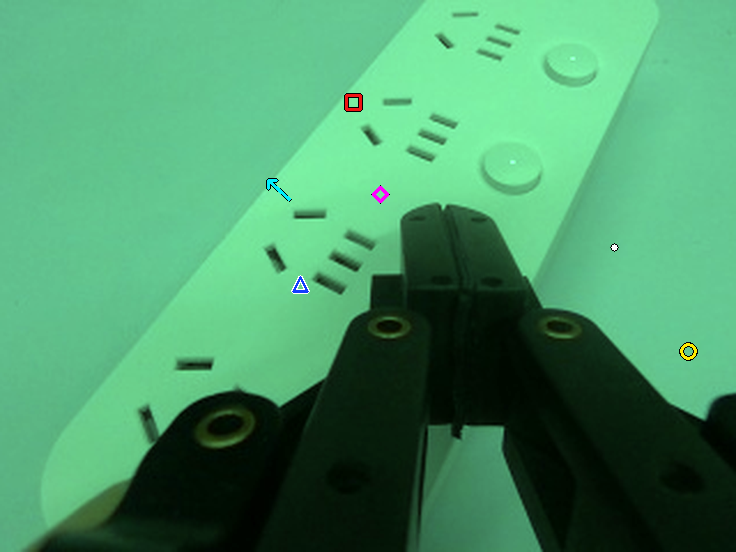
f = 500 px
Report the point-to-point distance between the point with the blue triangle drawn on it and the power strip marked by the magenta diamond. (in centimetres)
3.1 centimetres
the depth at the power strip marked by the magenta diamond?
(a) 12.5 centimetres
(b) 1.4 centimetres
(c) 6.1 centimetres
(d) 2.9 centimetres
a
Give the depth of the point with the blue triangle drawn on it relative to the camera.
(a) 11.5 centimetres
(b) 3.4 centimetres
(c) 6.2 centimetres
a
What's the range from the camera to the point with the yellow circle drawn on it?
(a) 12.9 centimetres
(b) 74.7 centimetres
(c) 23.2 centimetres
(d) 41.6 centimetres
a
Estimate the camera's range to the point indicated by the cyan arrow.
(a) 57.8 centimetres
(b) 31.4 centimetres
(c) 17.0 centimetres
c
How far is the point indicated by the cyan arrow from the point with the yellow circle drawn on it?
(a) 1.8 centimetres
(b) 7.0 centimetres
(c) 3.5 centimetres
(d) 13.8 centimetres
d
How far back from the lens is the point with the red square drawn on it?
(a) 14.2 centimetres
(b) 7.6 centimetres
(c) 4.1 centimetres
a
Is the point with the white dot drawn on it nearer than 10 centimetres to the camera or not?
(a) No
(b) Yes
a
